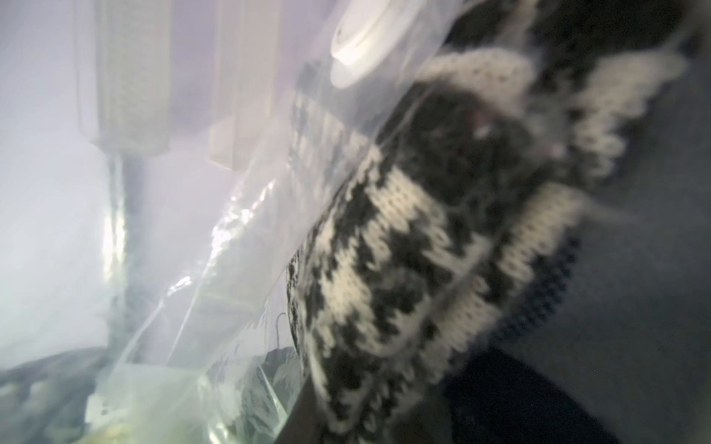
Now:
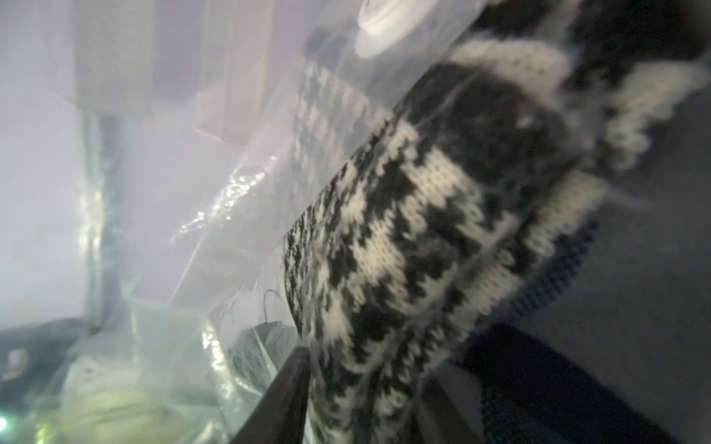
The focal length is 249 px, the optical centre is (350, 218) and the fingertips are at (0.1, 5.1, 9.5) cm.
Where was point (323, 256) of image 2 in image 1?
[301, 292]
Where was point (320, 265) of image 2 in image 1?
[300, 303]
